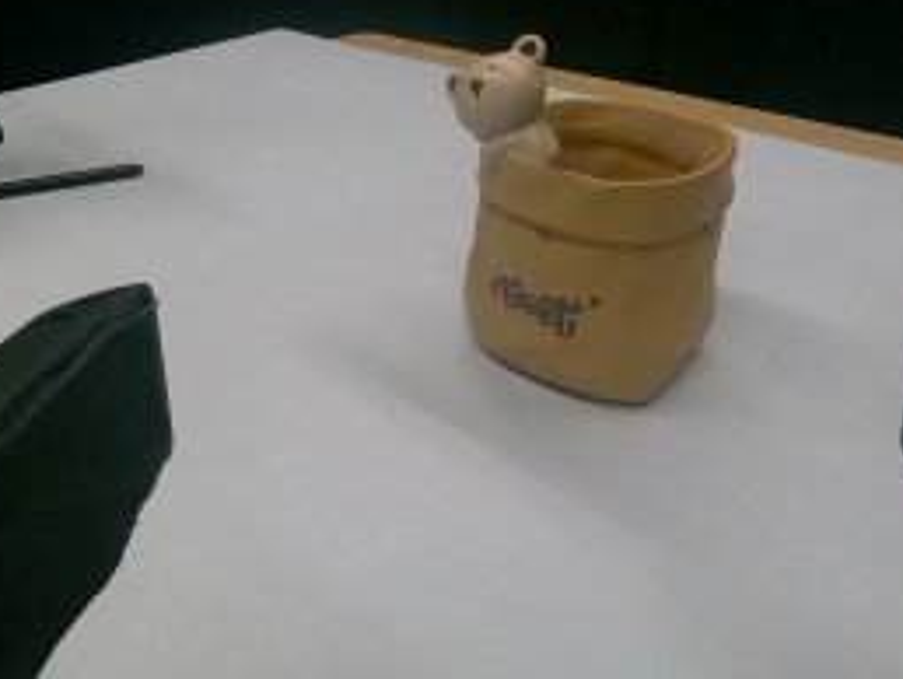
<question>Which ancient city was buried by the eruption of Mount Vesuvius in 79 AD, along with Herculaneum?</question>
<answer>Pompeii</answer>
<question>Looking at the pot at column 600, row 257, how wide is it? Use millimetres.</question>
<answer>74</answer>
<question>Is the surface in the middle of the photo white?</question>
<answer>Yes, the surface is white.</answer>
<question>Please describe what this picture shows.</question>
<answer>A tan, sack-shaped pot with a small bear figure on its rim stands on a white surface, with dark objects at the left edge.</answer>
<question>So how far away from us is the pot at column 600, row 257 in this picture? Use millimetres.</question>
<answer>217</answer>
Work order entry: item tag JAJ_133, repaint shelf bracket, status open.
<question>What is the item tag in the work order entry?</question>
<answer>The item tag is JAJ_133.</answer>
